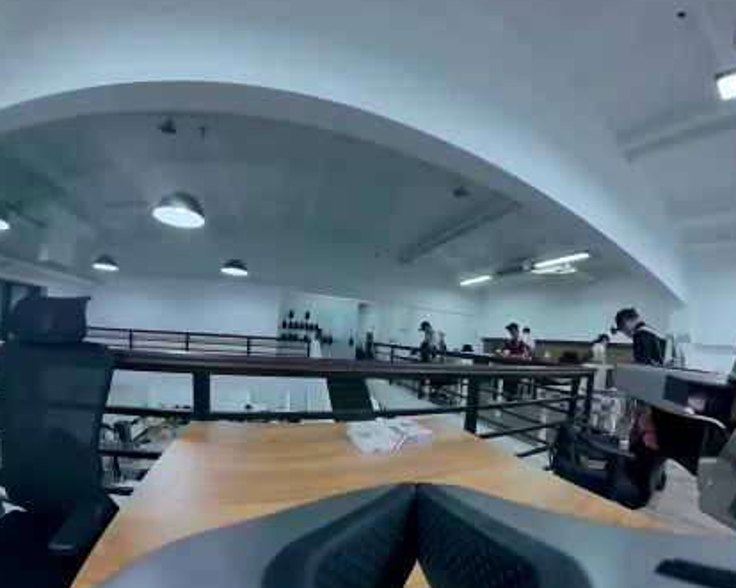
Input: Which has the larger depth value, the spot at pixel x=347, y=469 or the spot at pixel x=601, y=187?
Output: The spot at pixel x=601, y=187
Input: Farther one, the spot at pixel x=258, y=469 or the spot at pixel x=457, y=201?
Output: The spot at pixel x=457, y=201
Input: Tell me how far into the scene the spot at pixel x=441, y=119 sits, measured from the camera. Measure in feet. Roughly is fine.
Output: Around 5 feet
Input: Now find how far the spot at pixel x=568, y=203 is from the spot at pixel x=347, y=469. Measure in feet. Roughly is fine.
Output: Around 8 feet
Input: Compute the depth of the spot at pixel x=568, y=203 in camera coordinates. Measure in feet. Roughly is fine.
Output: Around 6 feet
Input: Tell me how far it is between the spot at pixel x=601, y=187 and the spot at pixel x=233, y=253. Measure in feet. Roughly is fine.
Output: Around 23 feet
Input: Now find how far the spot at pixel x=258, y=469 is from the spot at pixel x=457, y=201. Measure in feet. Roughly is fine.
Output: Around 16 feet
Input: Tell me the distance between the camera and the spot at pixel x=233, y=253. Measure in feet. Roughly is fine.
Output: Around 21 feet
